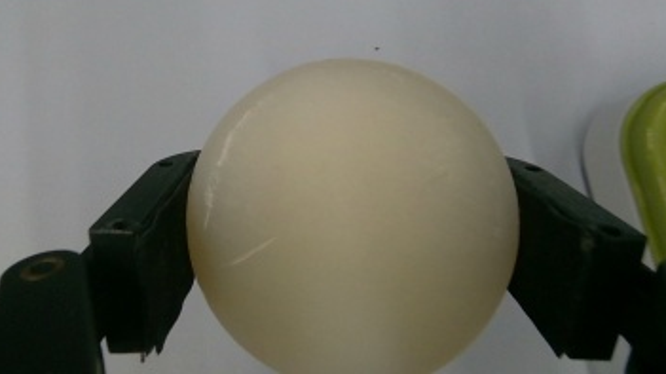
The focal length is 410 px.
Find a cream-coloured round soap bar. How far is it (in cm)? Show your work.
Pixel: (353, 219)
Edge pixels: (188, 216), (517, 216)
Apparent span = 517 - 188 = 329 px
Real span ≈ 6.3 cm
Depth = focal length × real span / apparent span = 410 × 6.3 / 329 = 7.9 cm
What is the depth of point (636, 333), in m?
0.063
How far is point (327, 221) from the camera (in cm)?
7.3
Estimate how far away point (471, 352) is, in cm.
14.6
